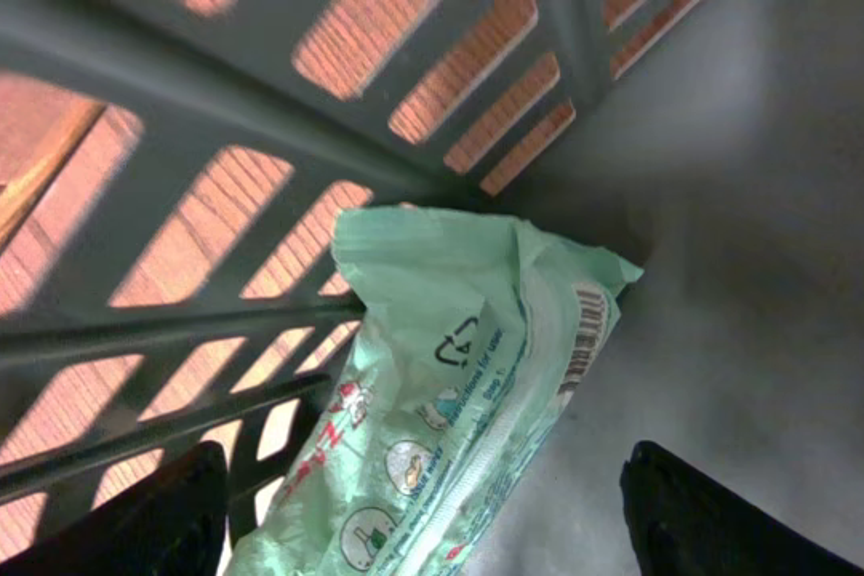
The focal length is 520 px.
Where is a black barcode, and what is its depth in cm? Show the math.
Position in the image: (589, 336)
Opposite edges: (579, 380), (593, 287)
Span in the image = √((593 − 579)² + (380 − 287)²) = 94 px
Physical span ≈ 2.2 cm
Depth = focal length × physical span ÷ span in the image = 520 × 2.2 ÷ 94 = 12.2 cm
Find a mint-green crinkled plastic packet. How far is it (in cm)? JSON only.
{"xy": [487, 295], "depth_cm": 9.3}
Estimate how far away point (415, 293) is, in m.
0.095
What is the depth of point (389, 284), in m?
0.094
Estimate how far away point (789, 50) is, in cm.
11.5
